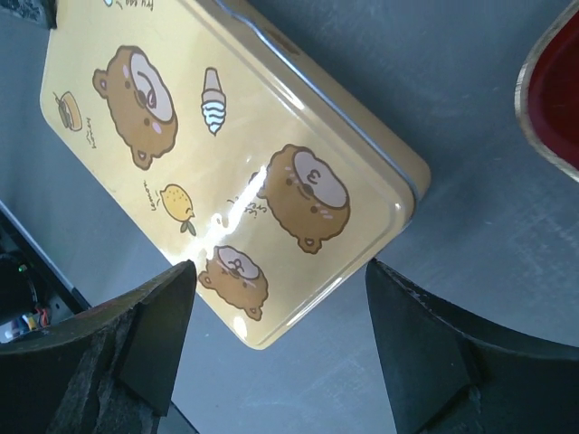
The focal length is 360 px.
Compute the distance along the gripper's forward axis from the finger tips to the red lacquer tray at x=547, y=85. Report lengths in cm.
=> Approx. 4.3 cm
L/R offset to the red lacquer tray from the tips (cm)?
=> Right 10.1 cm
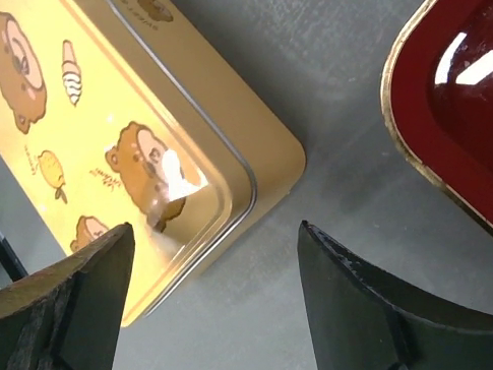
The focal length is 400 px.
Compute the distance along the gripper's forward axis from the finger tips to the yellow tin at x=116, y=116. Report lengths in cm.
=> Approx. 2.9 cm
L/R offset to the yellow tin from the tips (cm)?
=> Left 3.6 cm
